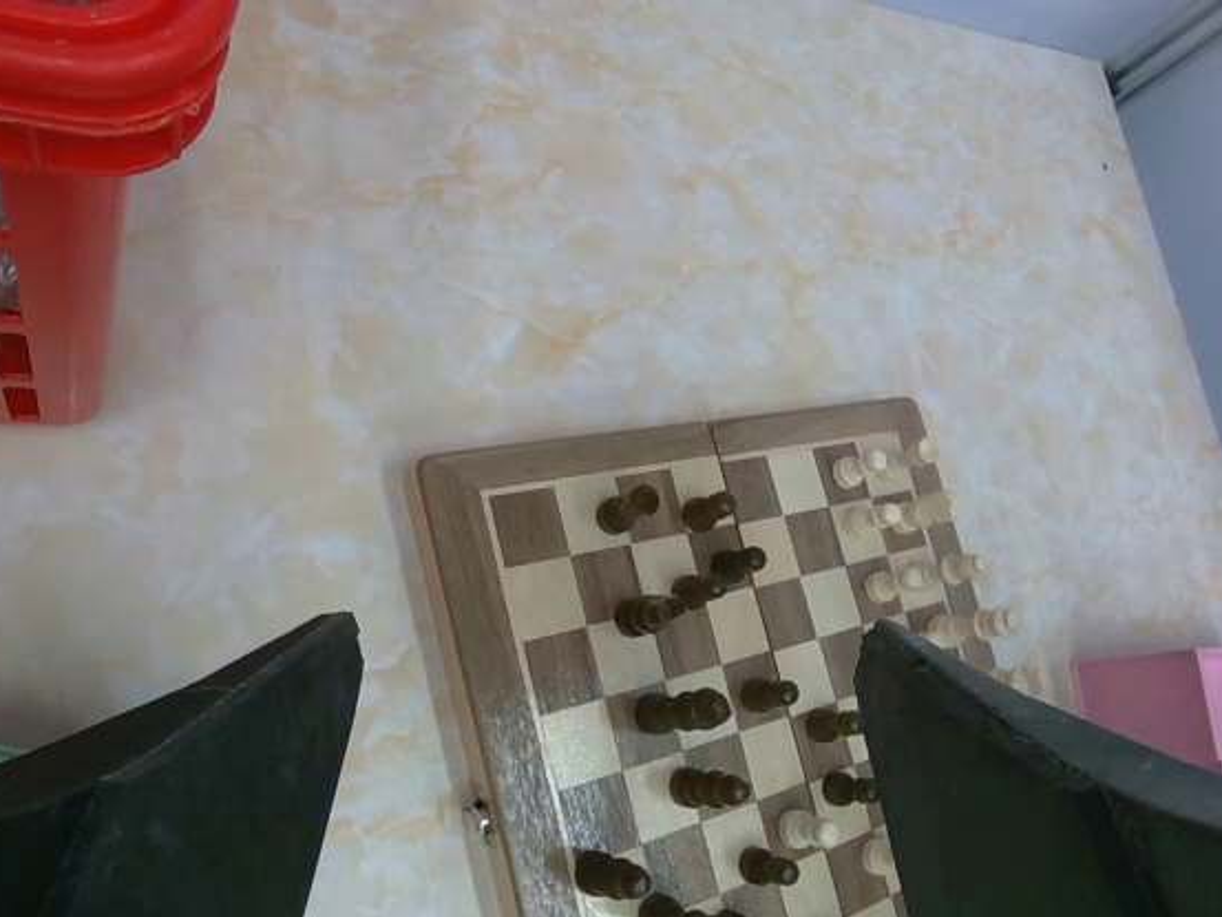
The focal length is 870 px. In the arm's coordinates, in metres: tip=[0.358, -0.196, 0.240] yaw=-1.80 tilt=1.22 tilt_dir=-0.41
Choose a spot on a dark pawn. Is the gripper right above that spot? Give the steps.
Dark pawn: pixel (608, 878)
Where the gripper would land: (362, 736)
Gap right in the image ≈ 0.088 m
Gap up in the image ≈ -0.052 m
Image right, in the arm's axes = (cos(yaw), sin(yaw)) = (cos(-1.80), sin(-1.80)) = (-0.227, -0.974)
Image up, in the arm's axes = (-sin(yaw), cos(yaw)) = (0.974, -0.227)
Move = gap right × image right + gap up × image up = 0.088 × (-0.227, -0.974) + (-0.052) × (0.974, -0.227) = (-0.071, -0.074) m
Goal = tip + move = (0.358, -0.196) + (-0.071, -0.074) = (0.287, -0.270) m
Distance to move = √((-0.071)² + (-0.074)²) = 0.103 m
Lined up (within 0.02 m)? 0.103 ≥ 0.02, so no
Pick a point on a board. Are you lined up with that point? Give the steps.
Board: pixel (533, 580)
Where the gripper would land: (362, 736)
Gap right in the image ≈ 0.060 m
Gap up in the image ≈ 0.064 m
Image right, in the arm's axes = (cos(yaw), sin(yaw)) = (cos(-1.80), sin(-1.80)) = (-0.227, -0.974)
Image up, in the arm's axes = (-sin(yaw), cos(yaw)) = (0.974, -0.227)
Move = gap right × image right + gap up × image up = 0.060 × (-0.227, -0.974) + 0.064 × (0.974, -0.227) = (0.049, -0.073) m
Goal = tip + move = (0.358, -0.196) + (0.049, -0.073) = (0.407, -0.269) m
Distance to move = √(0.049² + (-0.073)²) = 0.088 m
Lined up (within 0.02 m)? 0.088 ≥ 0.02, so no
